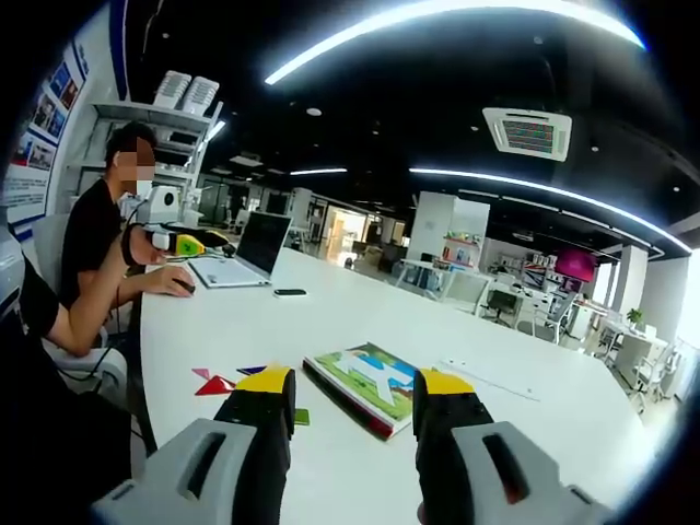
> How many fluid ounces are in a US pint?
16 fluid ounces
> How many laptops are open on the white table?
There is one open laptop on the table.
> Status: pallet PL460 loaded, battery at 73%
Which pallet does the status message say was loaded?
PL460
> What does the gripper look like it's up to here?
Possibly handling the small colourful pieces or the box on the table
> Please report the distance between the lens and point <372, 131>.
3.16 metres
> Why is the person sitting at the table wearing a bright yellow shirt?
The shirt is actually black.
